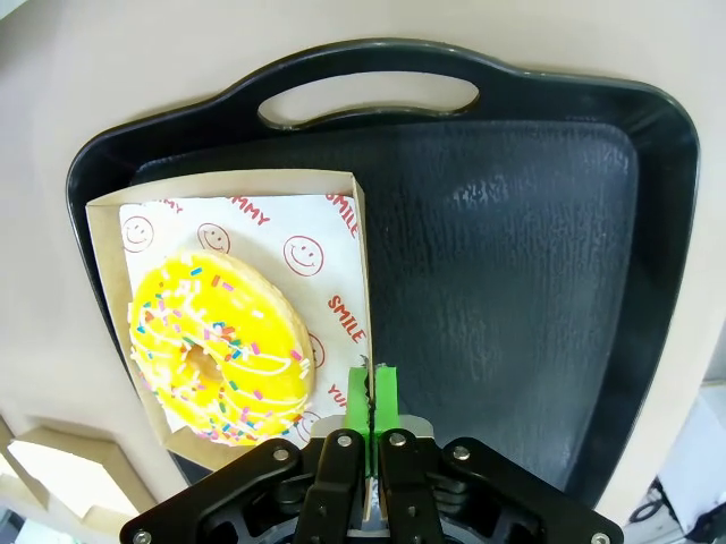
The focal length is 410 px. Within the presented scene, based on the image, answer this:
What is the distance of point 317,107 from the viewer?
0.155 m

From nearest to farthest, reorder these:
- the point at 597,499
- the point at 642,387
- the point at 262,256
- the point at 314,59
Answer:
the point at 314,59 → the point at 262,256 → the point at 642,387 → the point at 597,499

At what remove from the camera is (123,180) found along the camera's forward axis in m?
0.171

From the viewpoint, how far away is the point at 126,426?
0.259 meters

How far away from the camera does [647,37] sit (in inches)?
5.24

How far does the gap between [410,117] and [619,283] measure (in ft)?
0.441

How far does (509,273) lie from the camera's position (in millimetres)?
185

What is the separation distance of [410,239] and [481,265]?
0.036 metres

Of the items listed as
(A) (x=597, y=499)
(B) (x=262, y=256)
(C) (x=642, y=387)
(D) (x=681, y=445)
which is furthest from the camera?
(D) (x=681, y=445)

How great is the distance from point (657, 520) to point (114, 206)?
3067 mm

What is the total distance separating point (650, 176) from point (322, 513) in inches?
7.39

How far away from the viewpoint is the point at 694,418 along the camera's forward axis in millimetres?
1272

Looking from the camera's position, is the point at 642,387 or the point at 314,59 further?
the point at 642,387

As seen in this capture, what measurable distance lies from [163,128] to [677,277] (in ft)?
0.771

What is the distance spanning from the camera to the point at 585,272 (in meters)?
0.183

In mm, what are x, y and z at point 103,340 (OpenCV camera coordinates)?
(-167, 38, 222)

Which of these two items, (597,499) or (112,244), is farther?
(597,499)

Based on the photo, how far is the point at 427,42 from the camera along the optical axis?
11.9 cm

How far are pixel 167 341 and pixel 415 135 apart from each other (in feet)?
0.448

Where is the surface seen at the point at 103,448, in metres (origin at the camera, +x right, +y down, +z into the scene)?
(-0.214, 0.135, 0.265)

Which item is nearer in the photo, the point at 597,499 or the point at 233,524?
the point at 233,524

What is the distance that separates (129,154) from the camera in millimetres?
159

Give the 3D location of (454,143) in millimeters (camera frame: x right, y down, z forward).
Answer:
(35, -57, 161)
